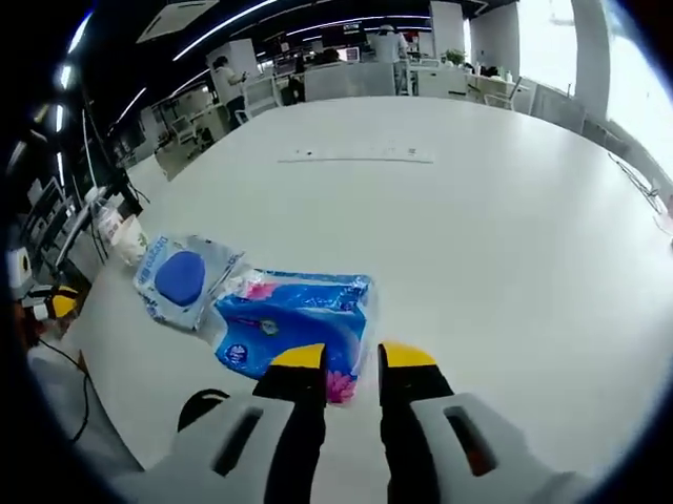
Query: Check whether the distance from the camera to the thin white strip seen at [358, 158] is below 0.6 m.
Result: Yes.
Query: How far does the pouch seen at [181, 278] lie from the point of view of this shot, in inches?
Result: 8.8 in.
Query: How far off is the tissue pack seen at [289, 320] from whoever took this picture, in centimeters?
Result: 16.5 cm.
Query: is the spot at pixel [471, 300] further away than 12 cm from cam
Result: Yes.
